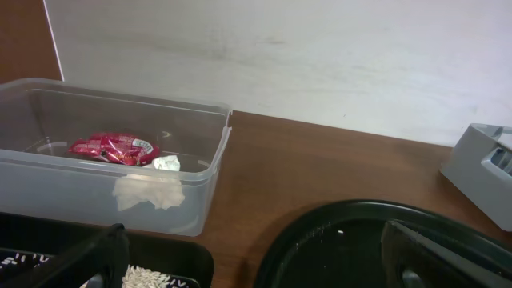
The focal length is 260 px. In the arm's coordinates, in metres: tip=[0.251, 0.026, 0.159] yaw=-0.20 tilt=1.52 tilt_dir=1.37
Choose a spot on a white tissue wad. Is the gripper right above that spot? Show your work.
White tissue wad: pixel (138, 188)
Going straight down, the gripper lands: below the picture
Error right in the picture ~ -0.101 m
Error up in the picture ~ 0.127 m
Picture right, in the arm's axes = (cos(yaw), sin(yaw)) = (cos(-0.20), sin(-0.20)) = (0.980, -0.199)
Picture up, in the arm's axes = (-sin(yaw), cos(yaw)) = (0.199, 0.980)
Move = error right * picture right + error up * picture up = -0.101 * (0.980, -0.199) + 0.127 * (0.199, 0.980) = (-0.074, 0.145) m
Target = tip + move = (0.251, 0.026) + (-0.074, 0.145) = (0.177, 0.171) m
Distance to move = sqrt((-0.074)**2 + 0.145**2) = 0.163 m
Lined up (within 0.02 m)? 0.163 >= 0.02, so no
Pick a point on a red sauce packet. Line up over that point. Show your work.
Red sauce packet: pixel (118, 148)
Going straight down, the gripper lands: below the picture
Error right in the picture ~ -0.189 m
Error up in the picture ~ 0.264 m
Picture right, in the arm's axes = (cos(yaw), sin(yaw)) = (cos(-0.20), sin(-0.20)) = (0.980, -0.199)
Picture up, in the arm's axes = (-sin(yaw), cos(yaw)) = (0.199, 0.980)
Move = error right * picture right + error up * picture up = -0.189 * (0.980, -0.199) + 0.264 * (0.199, 0.980) = (-0.133, 0.296) m
Target = tip + move = (0.251, 0.026) + (-0.133, 0.296) = (0.118, 0.322) m
Distance to move = sqrt((-0.133)**2 + 0.296**2) = 0.325 m
Lined up before moving (within 0.02 m)? 0.325 >= 0.02, so no
